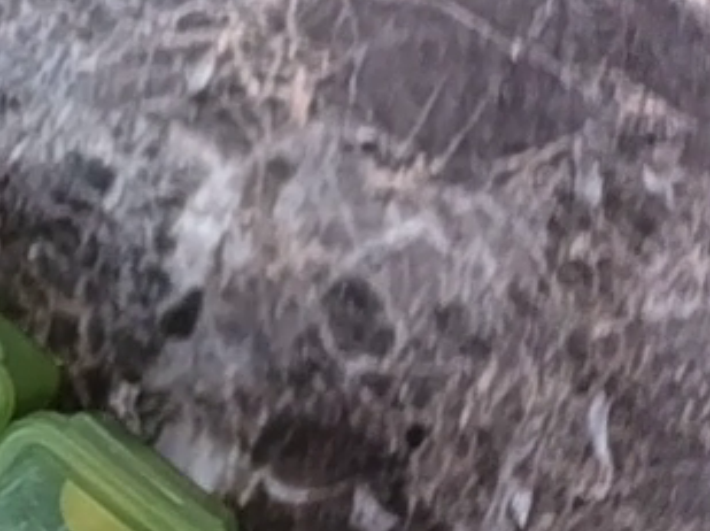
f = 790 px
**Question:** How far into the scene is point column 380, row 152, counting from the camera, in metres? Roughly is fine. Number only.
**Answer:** 0.10

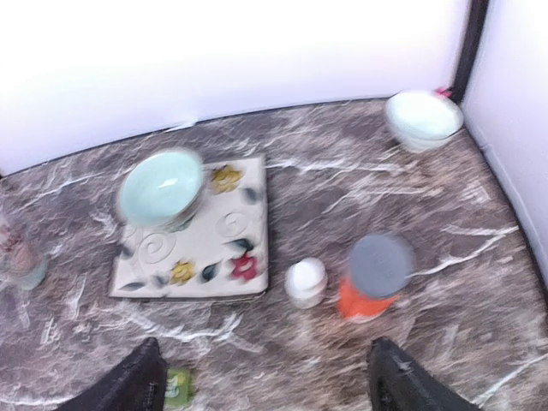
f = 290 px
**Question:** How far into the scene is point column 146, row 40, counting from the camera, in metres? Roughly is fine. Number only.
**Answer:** 0.41

